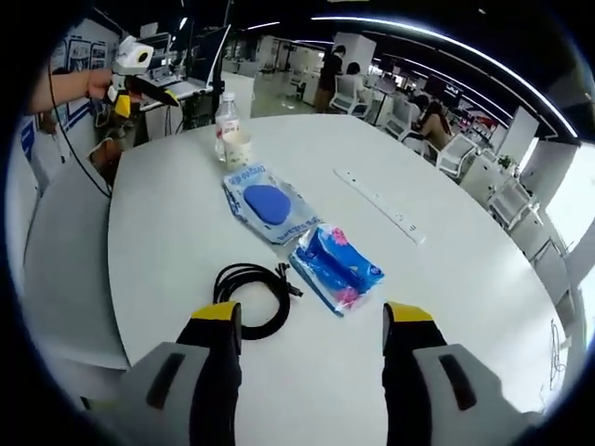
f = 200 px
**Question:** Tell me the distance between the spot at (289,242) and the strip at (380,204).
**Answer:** approx 25.7 cm

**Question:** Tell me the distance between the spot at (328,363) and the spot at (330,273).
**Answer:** approx 13.6 cm

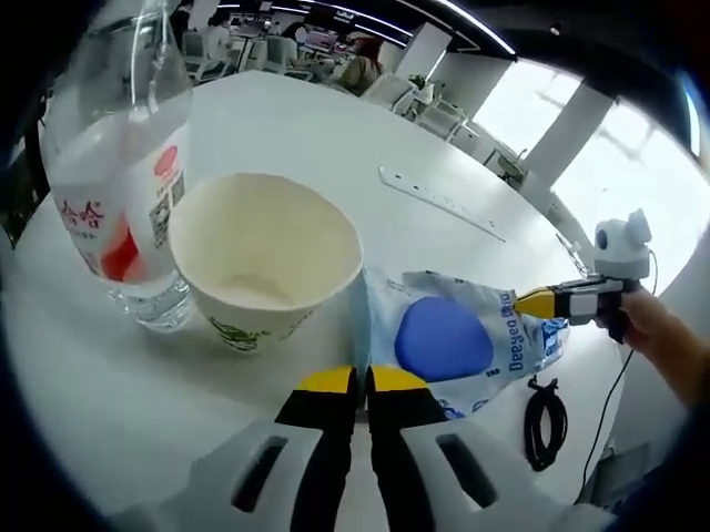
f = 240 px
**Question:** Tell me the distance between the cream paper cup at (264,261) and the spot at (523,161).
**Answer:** approx 330.8 cm

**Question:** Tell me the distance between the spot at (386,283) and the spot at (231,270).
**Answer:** approx 11.8 cm

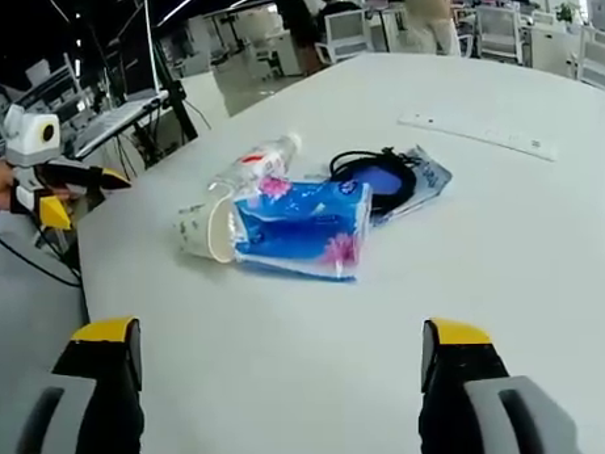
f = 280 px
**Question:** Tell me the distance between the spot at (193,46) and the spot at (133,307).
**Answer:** approx 545.7 cm

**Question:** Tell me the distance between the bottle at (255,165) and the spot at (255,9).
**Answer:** approx 541.4 cm

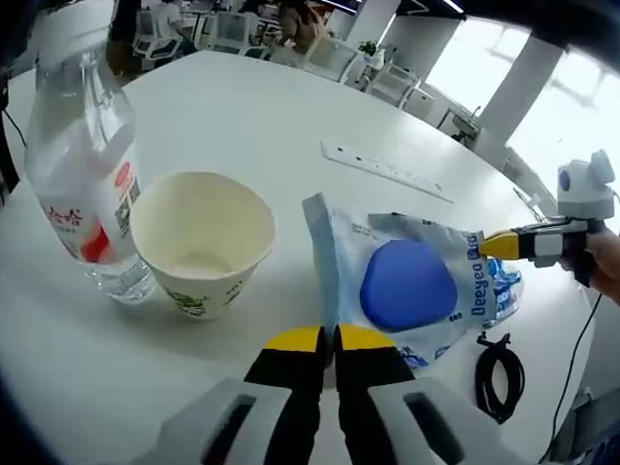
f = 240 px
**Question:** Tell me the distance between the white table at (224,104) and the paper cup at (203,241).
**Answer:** approx 31.3 cm

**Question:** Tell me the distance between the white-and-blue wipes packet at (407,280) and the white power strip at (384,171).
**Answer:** approx 25.1 cm

